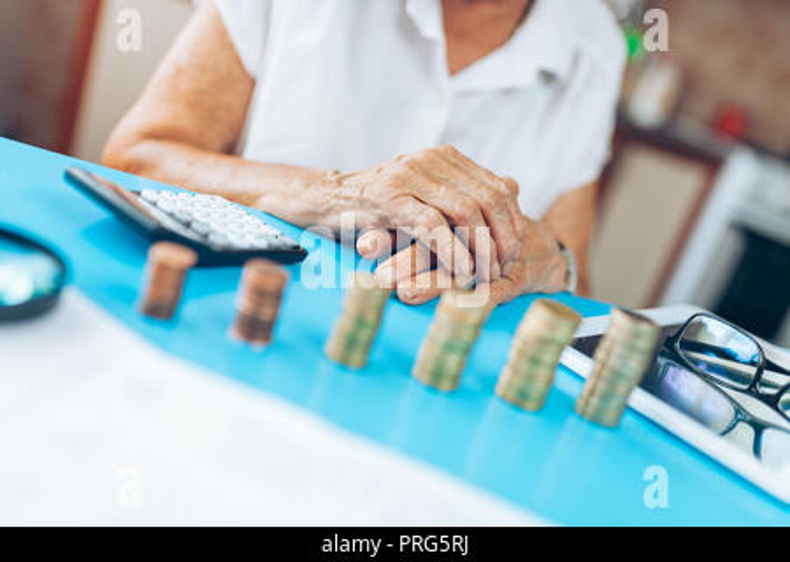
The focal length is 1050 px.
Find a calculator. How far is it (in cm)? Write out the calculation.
Pixel: (192, 222)
Endpoints: (65, 178), (304, 257)
Size in pixels = sqrt((304 - 65)^2 + (257 - 178)^2) = 252 px
Actual size ≈ 14.9 cm
Distance = focal length * actual size / size in pixels = 1050 * 14.9 / 252 = 62.1 cm
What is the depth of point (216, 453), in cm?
45.5
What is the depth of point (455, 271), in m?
0.696
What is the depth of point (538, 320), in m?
0.557
